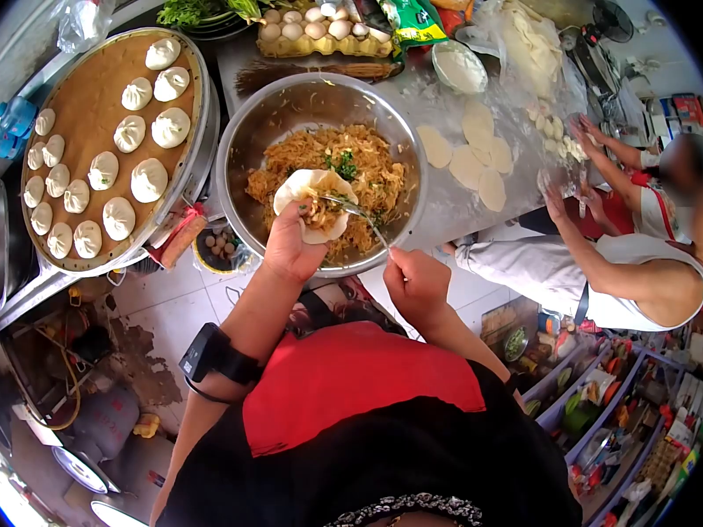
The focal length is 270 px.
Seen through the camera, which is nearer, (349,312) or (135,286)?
(349,312)

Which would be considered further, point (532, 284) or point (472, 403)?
point (532, 284)

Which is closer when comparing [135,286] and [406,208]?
[406,208]

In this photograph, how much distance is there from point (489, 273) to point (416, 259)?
3.024 ft

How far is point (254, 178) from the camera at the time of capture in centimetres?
43.5

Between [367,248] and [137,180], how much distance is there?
0.411 m

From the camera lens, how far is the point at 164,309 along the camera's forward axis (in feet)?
4.015

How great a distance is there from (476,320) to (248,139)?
1.830m

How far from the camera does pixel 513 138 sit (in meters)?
0.679

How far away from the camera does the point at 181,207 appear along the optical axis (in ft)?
1.344

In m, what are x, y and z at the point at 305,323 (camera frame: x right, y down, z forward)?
(-0.075, 0.098, 0.431)

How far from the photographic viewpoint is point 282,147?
461 millimetres

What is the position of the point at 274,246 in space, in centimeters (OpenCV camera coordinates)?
(-9.1, -2.0, 31.2)

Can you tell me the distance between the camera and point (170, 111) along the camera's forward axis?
1.001 feet

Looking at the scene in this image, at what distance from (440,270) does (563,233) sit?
0.628 meters

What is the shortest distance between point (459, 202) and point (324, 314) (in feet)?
1.384

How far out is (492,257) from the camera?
3.397 ft

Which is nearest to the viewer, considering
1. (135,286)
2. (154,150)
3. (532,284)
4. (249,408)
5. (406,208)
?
(249,408)

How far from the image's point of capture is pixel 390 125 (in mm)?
469

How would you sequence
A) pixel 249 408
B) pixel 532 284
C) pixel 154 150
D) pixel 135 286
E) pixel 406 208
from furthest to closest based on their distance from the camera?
pixel 135 286, pixel 532 284, pixel 406 208, pixel 154 150, pixel 249 408

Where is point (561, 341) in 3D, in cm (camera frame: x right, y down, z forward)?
(198.6, 71.5, 188.4)

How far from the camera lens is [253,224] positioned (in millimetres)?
450

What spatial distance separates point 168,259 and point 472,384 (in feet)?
1.544
